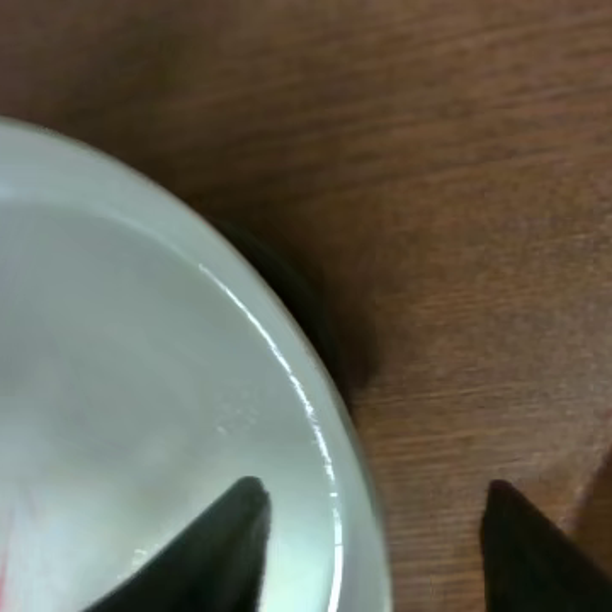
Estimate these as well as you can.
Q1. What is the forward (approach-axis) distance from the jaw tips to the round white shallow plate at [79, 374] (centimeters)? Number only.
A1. 4.4

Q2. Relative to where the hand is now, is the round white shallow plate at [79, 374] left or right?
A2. left

